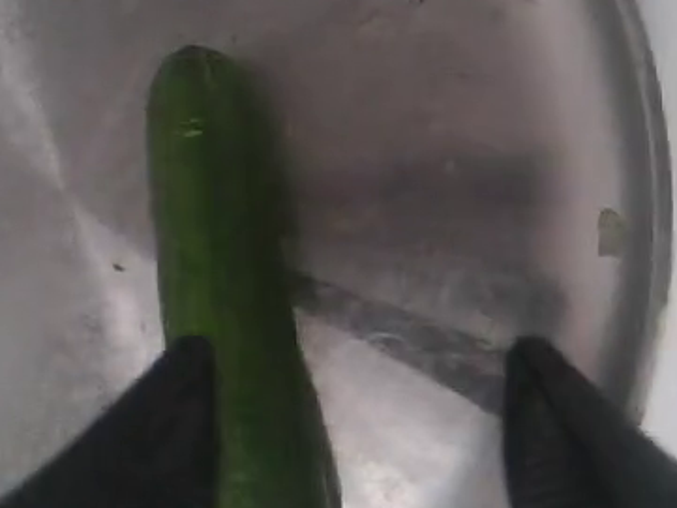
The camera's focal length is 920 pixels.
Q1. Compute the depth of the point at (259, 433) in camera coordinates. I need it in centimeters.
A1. Approx. 17.7 cm

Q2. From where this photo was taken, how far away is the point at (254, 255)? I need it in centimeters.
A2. Approx. 18.2 cm

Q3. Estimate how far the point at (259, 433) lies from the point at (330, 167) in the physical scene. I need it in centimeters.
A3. Approx. 5.8 cm

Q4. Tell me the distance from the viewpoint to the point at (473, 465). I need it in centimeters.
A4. Approx. 19.8 cm

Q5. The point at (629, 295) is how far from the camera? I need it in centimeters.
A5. Approx. 19.1 cm

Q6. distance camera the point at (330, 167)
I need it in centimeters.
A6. Approx. 19.9 cm

